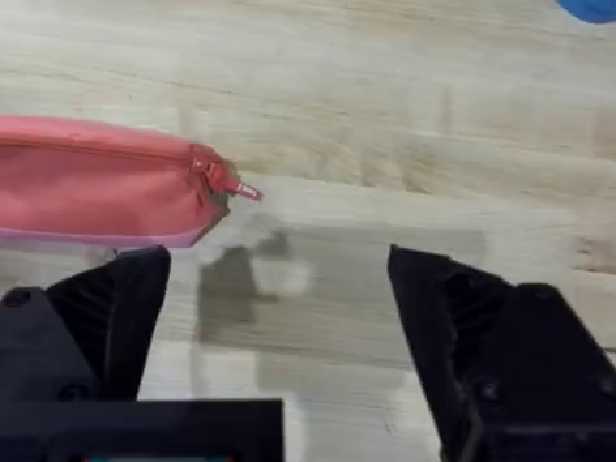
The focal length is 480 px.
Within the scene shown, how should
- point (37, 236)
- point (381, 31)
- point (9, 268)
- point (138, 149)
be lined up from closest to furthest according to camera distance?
point (138, 149) < point (37, 236) < point (9, 268) < point (381, 31)

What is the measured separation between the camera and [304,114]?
0.38 metres

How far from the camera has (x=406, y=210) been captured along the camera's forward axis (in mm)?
380

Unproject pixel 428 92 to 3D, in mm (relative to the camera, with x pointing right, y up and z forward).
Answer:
(96, 112, 391)

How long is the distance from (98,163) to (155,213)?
51mm

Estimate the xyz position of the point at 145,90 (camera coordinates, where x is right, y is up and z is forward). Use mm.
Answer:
(-130, 112, 372)

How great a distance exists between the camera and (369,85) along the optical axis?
15.24 inches

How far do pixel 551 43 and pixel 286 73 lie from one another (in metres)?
0.22

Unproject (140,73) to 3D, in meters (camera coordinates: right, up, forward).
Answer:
(-0.135, 0.126, 0.373)

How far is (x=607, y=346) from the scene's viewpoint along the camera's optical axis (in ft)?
1.26

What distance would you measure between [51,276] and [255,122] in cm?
19.8

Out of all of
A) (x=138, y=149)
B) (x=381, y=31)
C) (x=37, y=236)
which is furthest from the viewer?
(x=381, y=31)

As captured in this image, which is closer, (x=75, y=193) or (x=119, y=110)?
(x=75, y=193)

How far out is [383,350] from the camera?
37.0 centimetres

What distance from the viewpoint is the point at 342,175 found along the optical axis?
379 mm

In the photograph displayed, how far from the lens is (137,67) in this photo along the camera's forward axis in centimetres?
37.4

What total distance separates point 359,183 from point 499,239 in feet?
0.38

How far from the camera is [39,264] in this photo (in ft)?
1.16

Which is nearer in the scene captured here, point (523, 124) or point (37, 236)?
point (37, 236)

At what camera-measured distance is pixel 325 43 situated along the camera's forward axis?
0.39 meters

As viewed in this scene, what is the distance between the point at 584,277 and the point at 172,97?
0.35 meters

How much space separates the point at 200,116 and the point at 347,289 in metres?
0.18

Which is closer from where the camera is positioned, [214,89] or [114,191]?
[114,191]
